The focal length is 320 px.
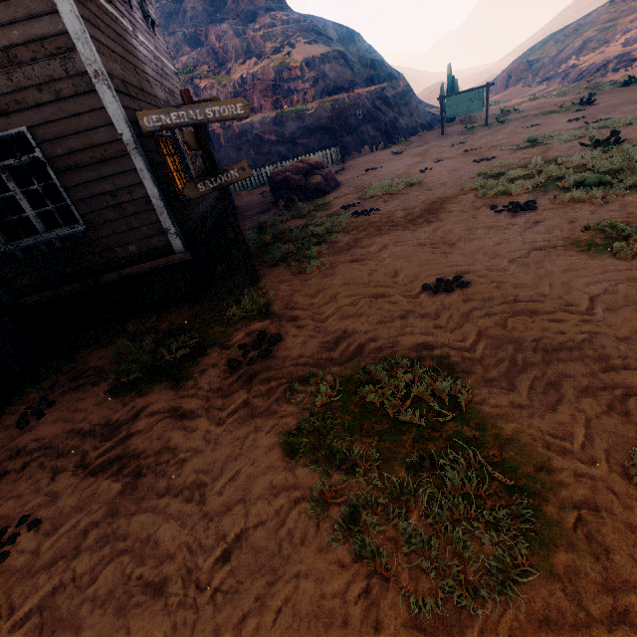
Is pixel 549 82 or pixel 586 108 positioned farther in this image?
pixel 549 82

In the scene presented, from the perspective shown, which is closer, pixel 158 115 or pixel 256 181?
pixel 158 115

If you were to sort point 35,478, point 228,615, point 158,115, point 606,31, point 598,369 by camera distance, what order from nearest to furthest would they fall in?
point 228,615
point 598,369
point 35,478
point 158,115
point 606,31

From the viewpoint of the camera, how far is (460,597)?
5.99ft

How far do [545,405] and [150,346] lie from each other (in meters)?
5.15

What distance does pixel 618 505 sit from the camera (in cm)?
200

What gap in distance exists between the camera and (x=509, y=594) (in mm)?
1769

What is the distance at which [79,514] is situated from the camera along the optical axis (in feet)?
9.23

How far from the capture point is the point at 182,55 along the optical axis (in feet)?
110

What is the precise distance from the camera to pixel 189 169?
812 centimetres

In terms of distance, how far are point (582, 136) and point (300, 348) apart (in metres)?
13.1

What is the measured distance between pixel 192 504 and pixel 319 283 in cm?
383

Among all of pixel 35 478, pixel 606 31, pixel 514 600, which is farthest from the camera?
pixel 606 31

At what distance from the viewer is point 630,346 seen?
3033 millimetres

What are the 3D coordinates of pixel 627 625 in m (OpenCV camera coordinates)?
(1.53, 1.52, 1.58)

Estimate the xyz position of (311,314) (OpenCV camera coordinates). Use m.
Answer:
(-0.11, -0.07, 4.82)

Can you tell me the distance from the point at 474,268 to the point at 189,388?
453 centimetres

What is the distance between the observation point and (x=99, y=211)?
5.35 metres

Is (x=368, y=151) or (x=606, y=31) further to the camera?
(x=606, y=31)

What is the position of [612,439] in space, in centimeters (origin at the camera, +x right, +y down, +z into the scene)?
(218, 90, 237)

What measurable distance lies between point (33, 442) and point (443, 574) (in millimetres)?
4601

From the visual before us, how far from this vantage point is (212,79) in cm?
2664

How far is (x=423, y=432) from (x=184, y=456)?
2260 mm
